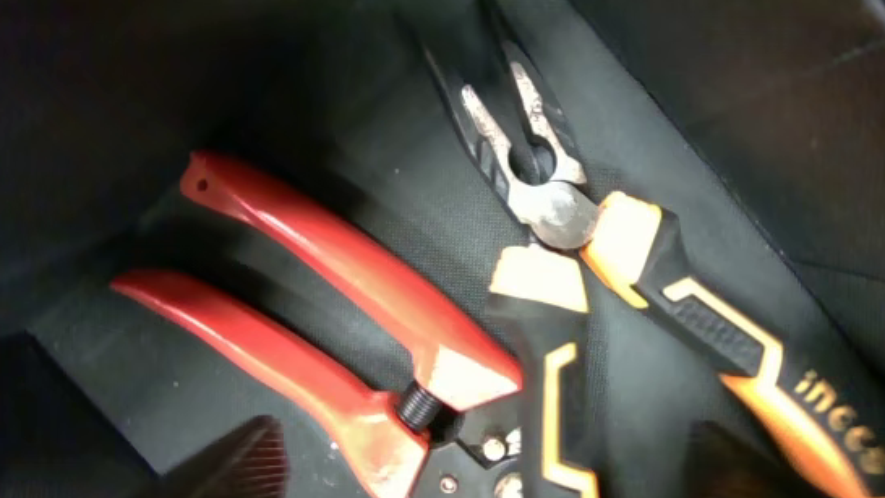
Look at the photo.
### If I want the fingers aimed exactly at the red-handled pliers, how do I shift them without going forward? (Unit: mm)
It needs 7 mm to the left and 33 mm down.

### Estimate how much forward motion is left before the fingertips draw even with the red-handled pliers. (Unit: mm)
22 mm along the approach axis.

